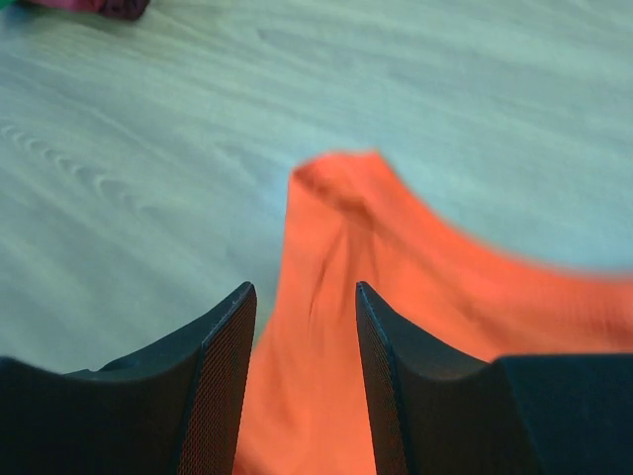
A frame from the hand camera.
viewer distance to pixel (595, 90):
218 mm
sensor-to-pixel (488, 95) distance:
239 mm
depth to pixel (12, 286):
386 mm
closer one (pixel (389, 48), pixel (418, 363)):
Pixel (418, 363)
